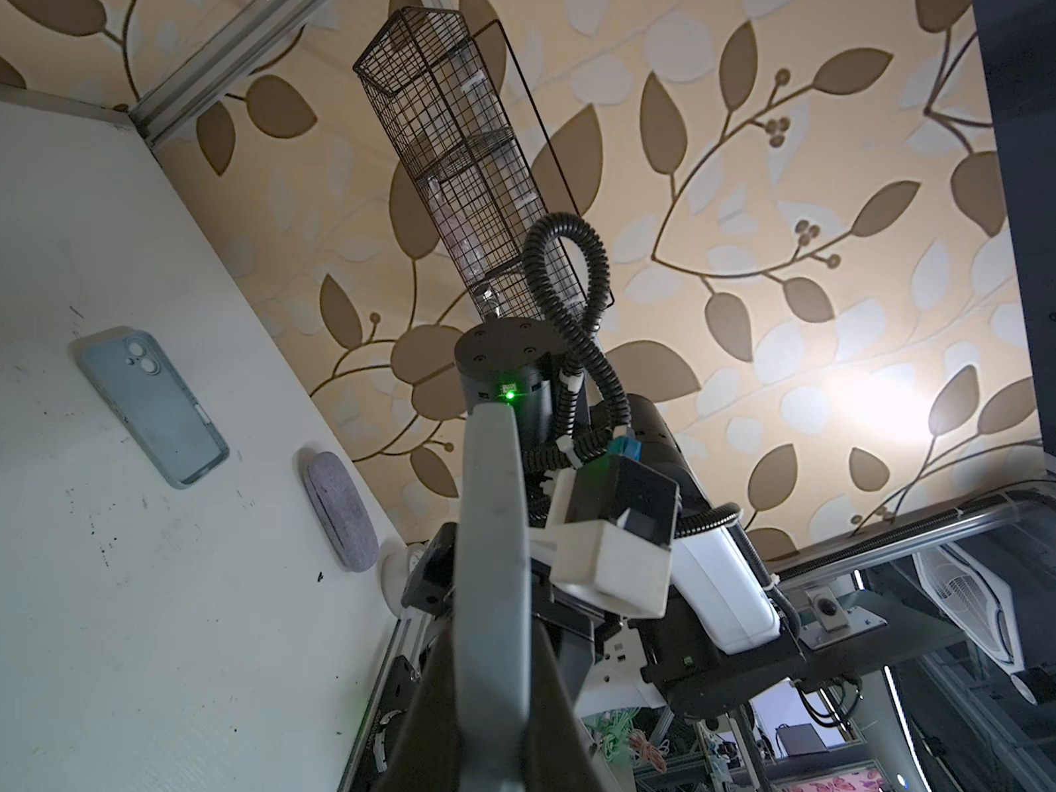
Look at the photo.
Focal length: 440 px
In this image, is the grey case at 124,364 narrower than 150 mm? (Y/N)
Y
